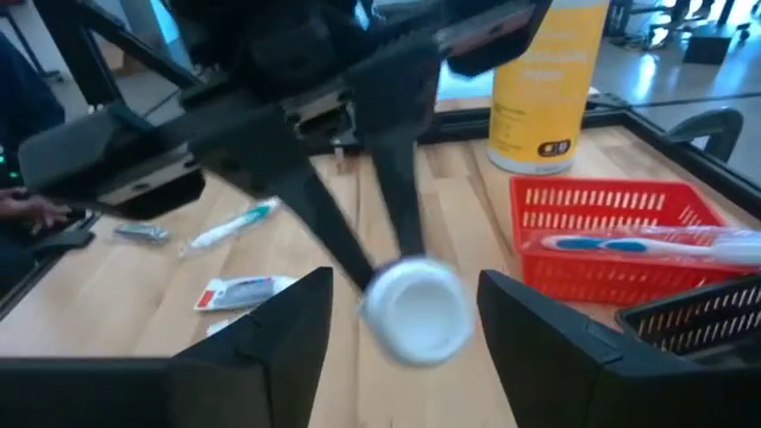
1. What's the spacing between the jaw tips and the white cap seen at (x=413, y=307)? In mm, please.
33 millimeters.
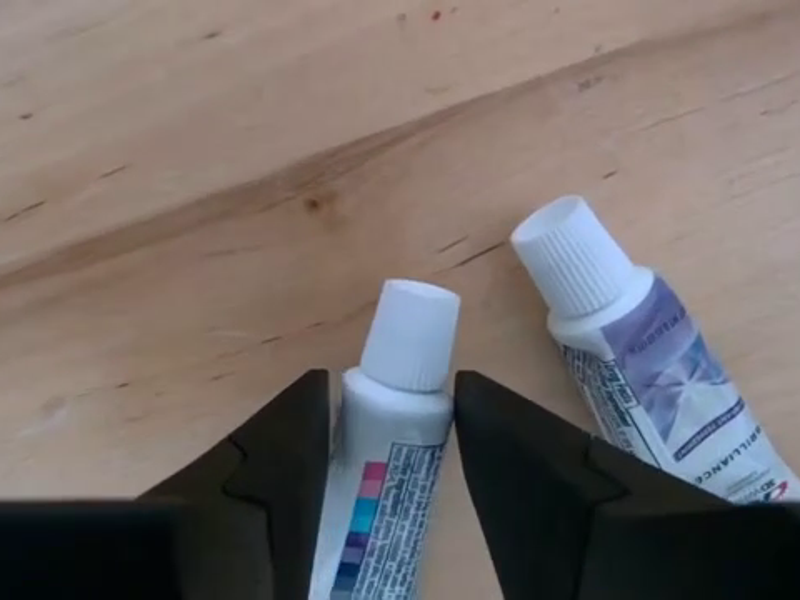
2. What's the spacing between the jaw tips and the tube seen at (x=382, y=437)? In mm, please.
14 millimeters.
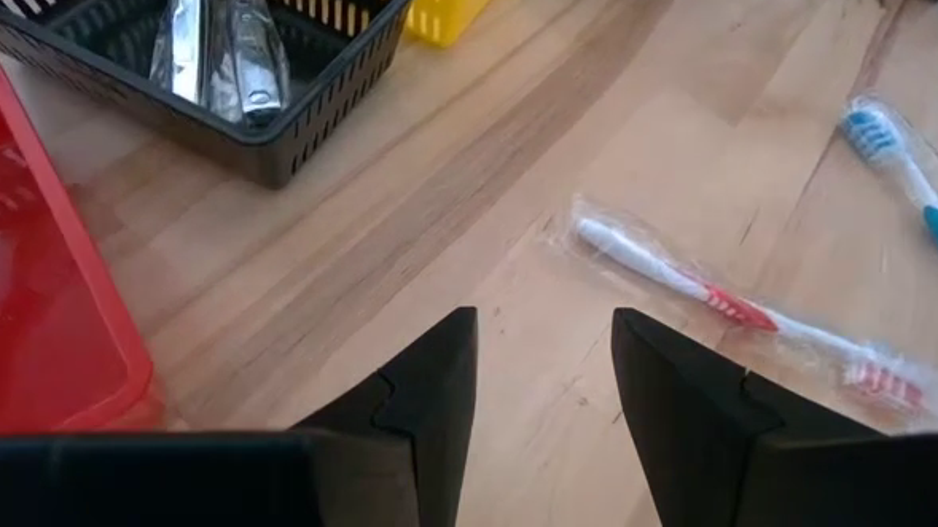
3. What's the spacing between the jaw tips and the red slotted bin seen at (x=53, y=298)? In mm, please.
168 millimeters.
